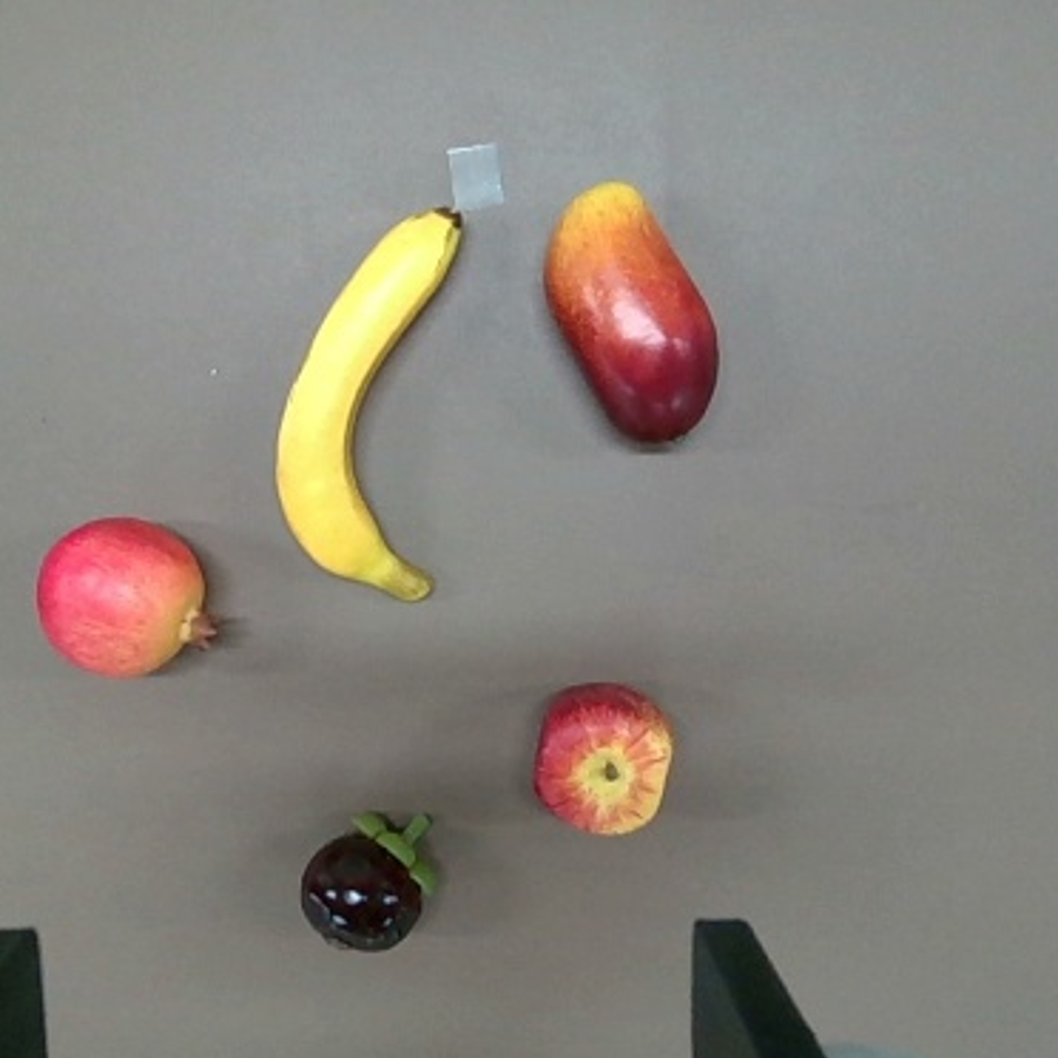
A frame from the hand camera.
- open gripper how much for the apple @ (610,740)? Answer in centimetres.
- 6.0 centimetres.
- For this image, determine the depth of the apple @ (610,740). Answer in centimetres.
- 50.6 centimetres.
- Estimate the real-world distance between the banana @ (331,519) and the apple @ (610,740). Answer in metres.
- 0.167 metres.
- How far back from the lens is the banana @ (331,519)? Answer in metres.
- 0.531 metres.
